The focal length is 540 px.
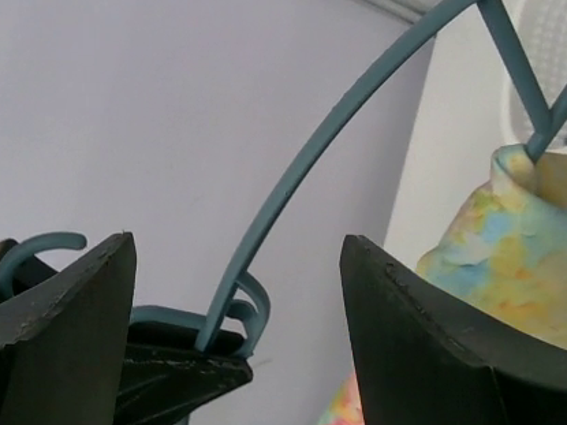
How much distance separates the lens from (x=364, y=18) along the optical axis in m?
0.816

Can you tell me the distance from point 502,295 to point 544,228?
1.13 inches

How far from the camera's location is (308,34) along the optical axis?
86.5 centimetres

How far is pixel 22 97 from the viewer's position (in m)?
0.715

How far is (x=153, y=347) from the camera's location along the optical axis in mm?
234

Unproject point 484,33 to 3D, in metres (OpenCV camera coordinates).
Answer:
(0.263, -0.234, 0.754)

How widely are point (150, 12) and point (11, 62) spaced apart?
8.40 inches

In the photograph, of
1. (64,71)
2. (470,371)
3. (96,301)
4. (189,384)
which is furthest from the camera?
(64,71)

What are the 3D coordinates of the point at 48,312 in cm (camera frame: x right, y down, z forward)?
(-4.1, 1.7, 8.8)

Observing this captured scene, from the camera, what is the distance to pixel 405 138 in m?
0.967

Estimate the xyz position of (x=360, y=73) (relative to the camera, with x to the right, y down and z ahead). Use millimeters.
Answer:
(119, -218, 887)

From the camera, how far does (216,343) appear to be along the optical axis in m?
0.245

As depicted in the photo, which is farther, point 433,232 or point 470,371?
point 433,232

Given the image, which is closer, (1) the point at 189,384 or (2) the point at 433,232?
(1) the point at 189,384

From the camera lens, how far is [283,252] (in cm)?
82.4

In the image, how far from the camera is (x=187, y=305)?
2.432 feet

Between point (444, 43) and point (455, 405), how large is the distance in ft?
2.589

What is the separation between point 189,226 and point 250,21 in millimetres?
334

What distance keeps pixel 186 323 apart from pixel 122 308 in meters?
0.121

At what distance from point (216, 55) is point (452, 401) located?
32.33 inches

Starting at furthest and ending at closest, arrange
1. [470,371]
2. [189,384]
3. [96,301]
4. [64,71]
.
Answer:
[64,71], [189,384], [96,301], [470,371]

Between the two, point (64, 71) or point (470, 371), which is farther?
point (64, 71)

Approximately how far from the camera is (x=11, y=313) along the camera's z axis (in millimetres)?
90
